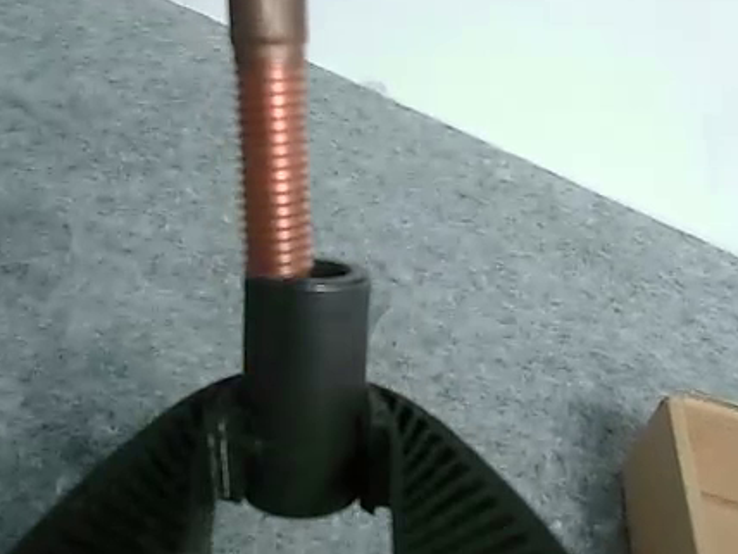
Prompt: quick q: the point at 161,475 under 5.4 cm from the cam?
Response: no

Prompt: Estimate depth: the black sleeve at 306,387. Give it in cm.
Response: around 11.5 cm

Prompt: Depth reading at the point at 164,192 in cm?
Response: around 34.3 cm

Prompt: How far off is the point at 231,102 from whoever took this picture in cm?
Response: around 42.3 cm

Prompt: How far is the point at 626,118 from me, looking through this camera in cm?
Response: around 43.0 cm

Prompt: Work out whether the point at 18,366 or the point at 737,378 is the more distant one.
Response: the point at 737,378

